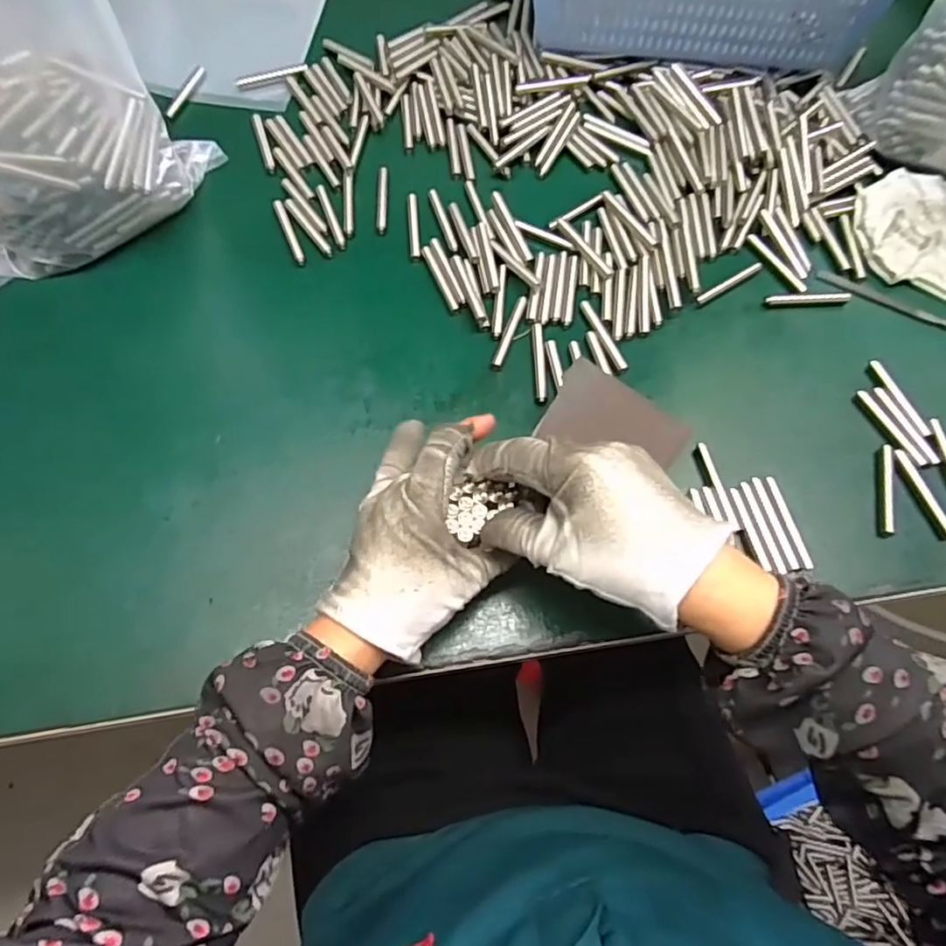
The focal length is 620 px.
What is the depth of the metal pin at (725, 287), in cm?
43.1
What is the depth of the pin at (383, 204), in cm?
45.7
